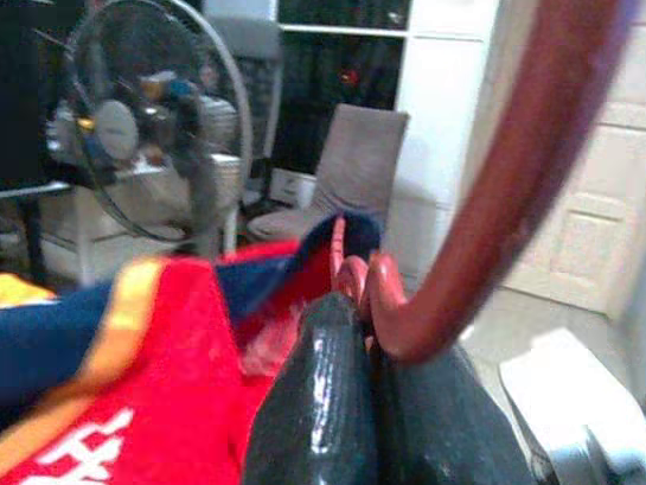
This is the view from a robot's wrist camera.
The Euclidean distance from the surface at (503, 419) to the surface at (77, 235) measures 44.9in.
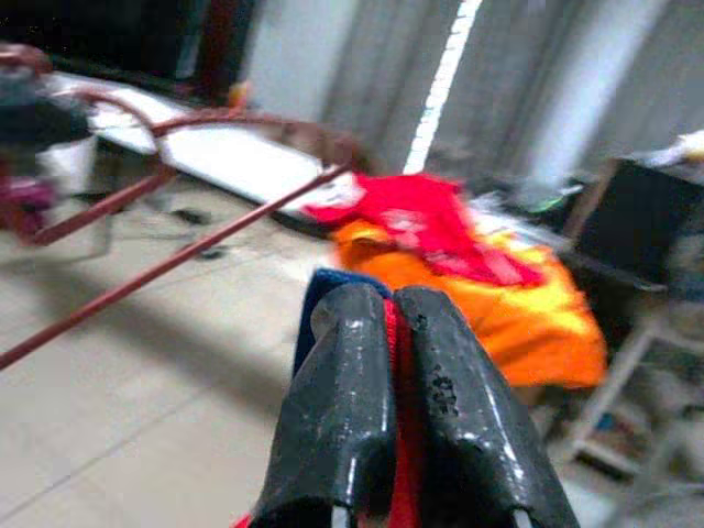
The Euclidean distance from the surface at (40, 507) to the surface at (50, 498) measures 1.0in.
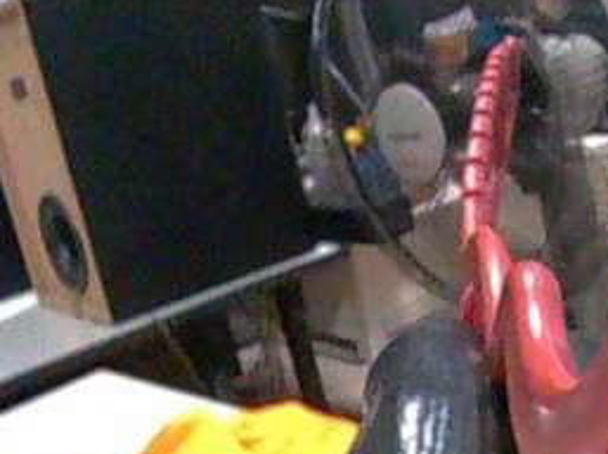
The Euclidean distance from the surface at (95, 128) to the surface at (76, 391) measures 11.6in.
